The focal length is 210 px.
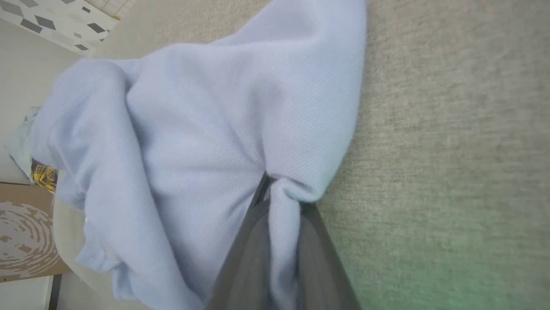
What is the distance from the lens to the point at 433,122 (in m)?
0.073

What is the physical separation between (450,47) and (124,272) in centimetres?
23.2

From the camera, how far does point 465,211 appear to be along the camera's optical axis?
0.065 m

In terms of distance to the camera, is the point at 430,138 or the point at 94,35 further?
the point at 94,35

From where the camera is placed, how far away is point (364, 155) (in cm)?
8.3

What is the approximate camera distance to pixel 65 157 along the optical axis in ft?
0.440

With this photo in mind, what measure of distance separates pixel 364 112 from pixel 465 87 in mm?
32

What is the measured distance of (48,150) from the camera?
0.475ft

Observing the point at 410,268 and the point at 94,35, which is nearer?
the point at 410,268

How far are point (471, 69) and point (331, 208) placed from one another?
6.9cm

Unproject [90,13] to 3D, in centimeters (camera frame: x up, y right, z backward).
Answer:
(69.1, -91.4, -99.2)

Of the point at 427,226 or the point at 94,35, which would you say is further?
the point at 94,35

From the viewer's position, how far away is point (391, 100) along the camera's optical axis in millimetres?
81

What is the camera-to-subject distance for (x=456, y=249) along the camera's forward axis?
0.214 feet

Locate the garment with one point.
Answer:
[206, 142]

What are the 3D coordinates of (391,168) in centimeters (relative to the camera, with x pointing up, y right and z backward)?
(-0.5, 4.2, -7.8)

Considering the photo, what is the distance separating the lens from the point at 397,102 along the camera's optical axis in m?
0.080

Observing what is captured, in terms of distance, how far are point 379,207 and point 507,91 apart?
54mm
